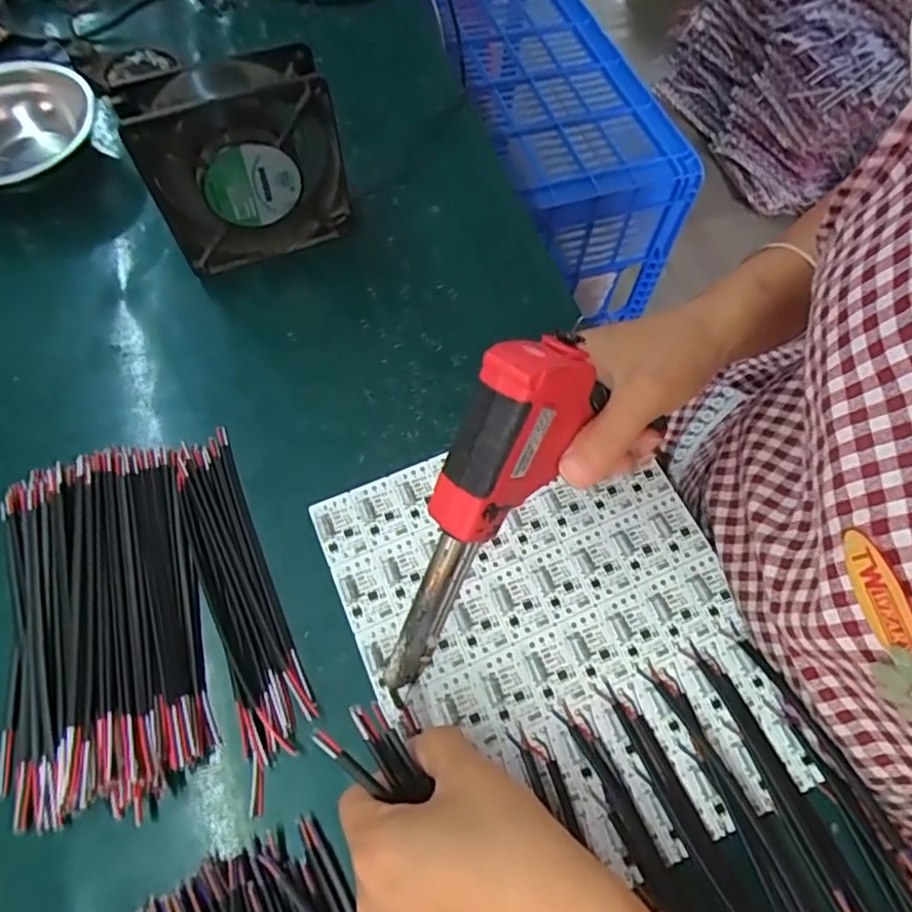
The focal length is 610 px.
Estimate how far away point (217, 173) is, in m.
0.38
